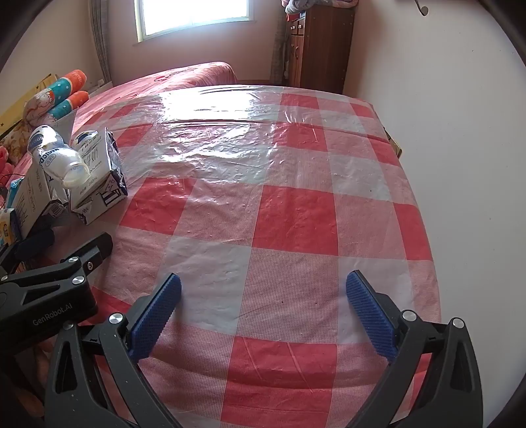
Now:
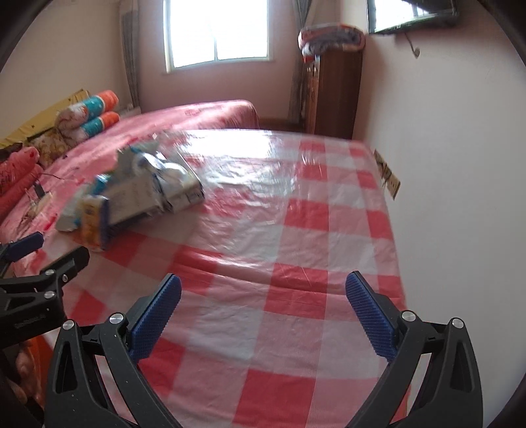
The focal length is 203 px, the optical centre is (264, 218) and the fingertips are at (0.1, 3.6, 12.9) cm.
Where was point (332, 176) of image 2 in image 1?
[332, 142]
